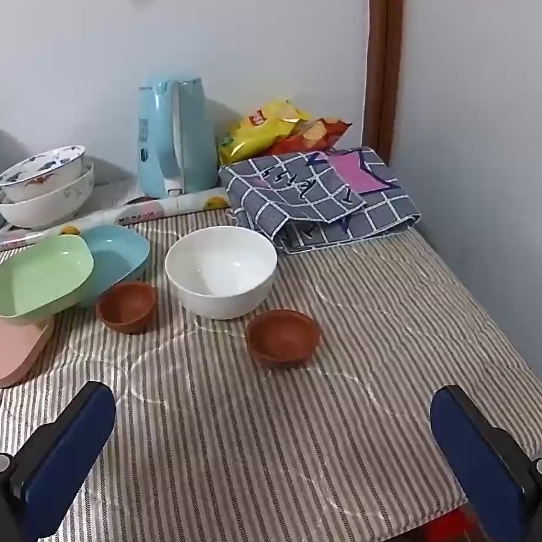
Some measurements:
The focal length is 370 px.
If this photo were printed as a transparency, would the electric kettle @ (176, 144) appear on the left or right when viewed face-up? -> Left.
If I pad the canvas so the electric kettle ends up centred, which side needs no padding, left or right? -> Right.
